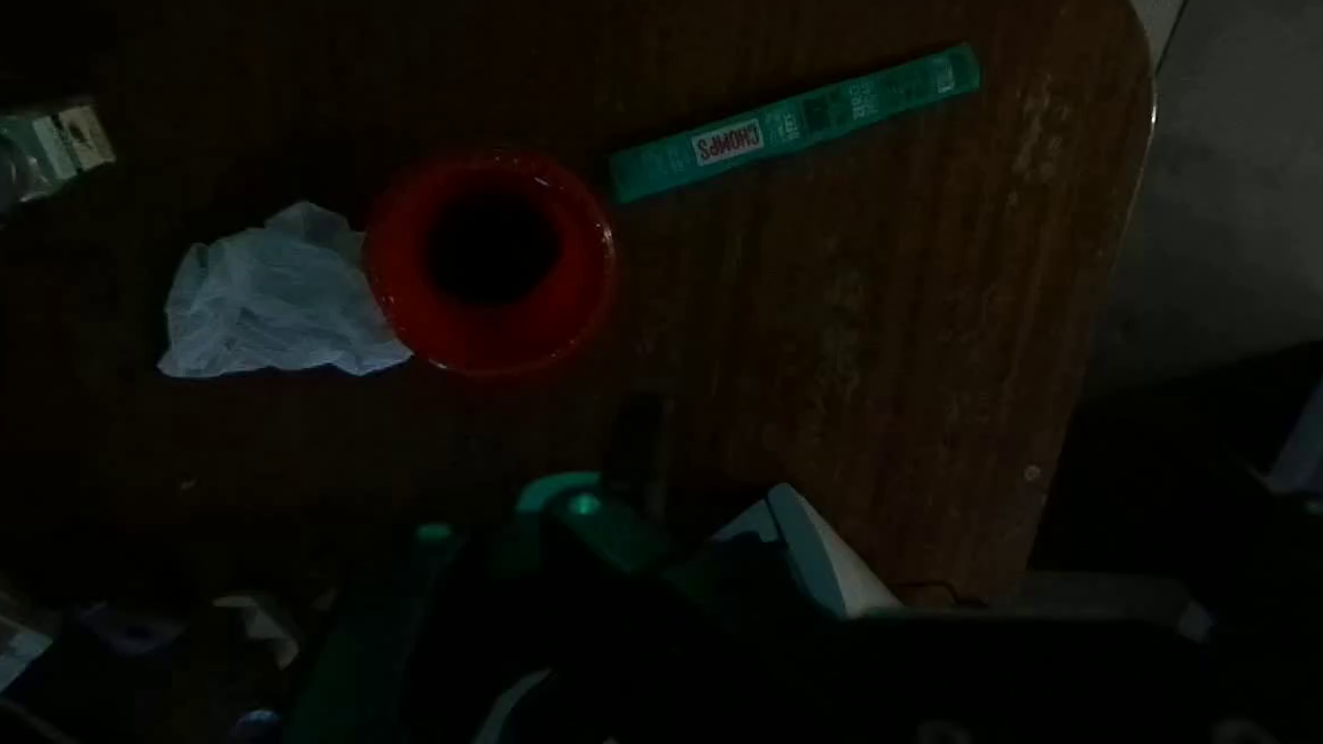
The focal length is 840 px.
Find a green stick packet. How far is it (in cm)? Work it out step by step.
Position in the image: (798, 122)
Edge pixels: (612, 182), (978, 65)
Span in the image = √((978 - 612)² + (182 - 65)²) = 384 px
Physical span ≈ 25.9 cm
Depth = focal length × physical span / span in the image = 840 × 25.9 / 384 = 56.7 cm
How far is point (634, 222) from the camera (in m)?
0.57
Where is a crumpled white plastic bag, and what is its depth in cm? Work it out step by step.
Position in the image: (275, 296)
Edge pixels: (281, 210), (284, 371)
Span in the image = √((284 - 281)² + (371 - 210)²) = 161 px
Physical span ≈ 10.5 cm
Depth = focal length × physical span / span in the image = 840 × 10.5 / 161 = 54.8 cm
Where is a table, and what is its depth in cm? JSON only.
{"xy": [907, 296], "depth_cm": 63.9}
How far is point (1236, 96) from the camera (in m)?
1.51
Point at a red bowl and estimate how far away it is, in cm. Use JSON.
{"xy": [488, 261], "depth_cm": 55.7}
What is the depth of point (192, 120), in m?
0.49
